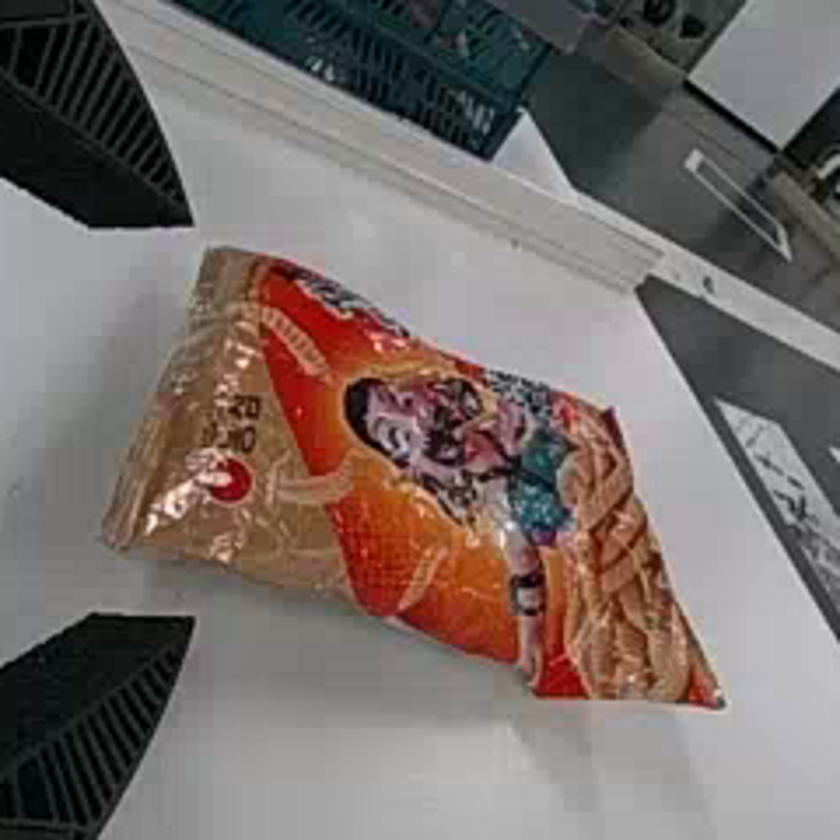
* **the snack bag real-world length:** 19.8 centimeters
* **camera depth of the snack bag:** 24.1 centimeters
